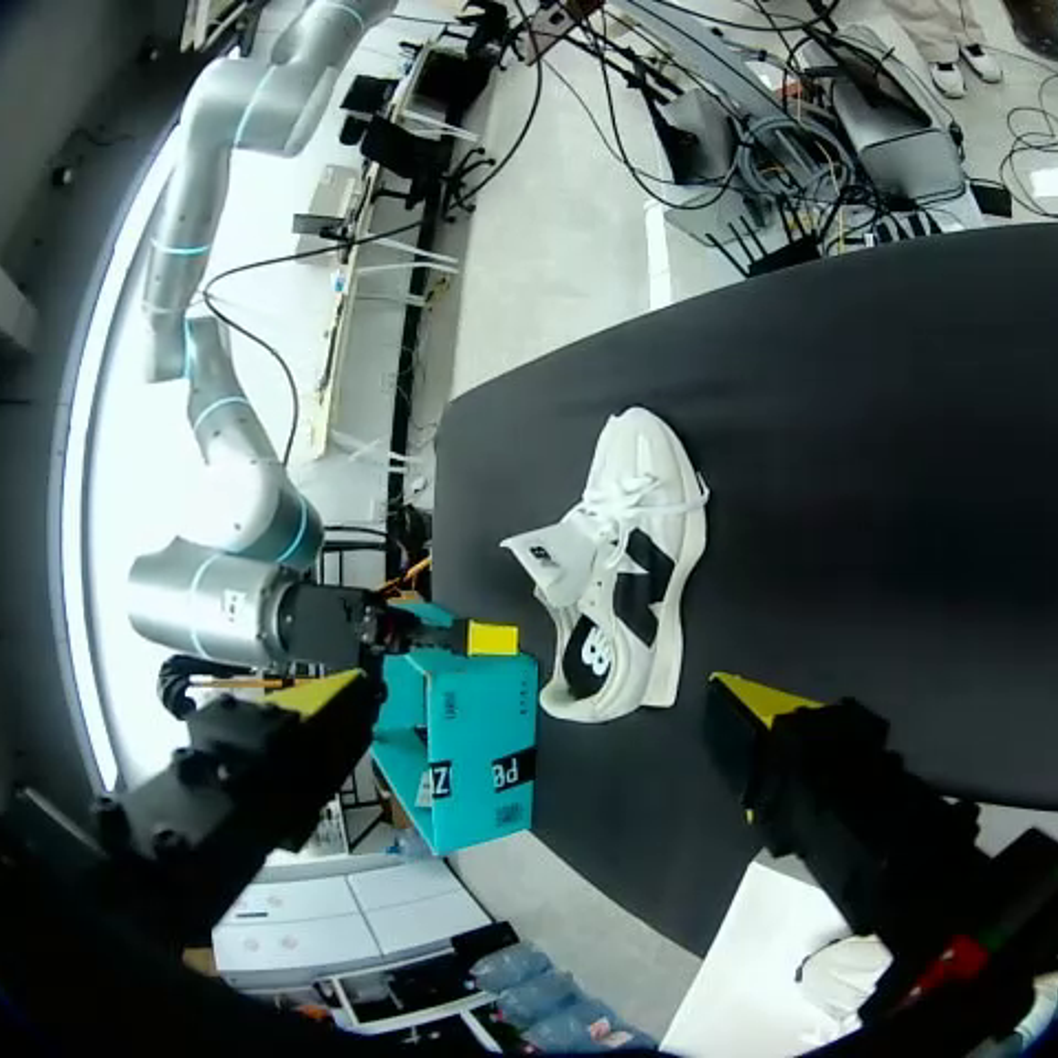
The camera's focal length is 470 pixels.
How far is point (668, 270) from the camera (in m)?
1.32
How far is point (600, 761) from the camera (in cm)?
48.3
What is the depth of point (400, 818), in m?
2.75
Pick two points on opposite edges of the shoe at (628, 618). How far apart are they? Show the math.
Physical size ≈ 22.7 cm
Endpoints: (591, 466), (650, 704)
Size in pixels = √((650 − 591)² + (704 − 466)²) = 245 px
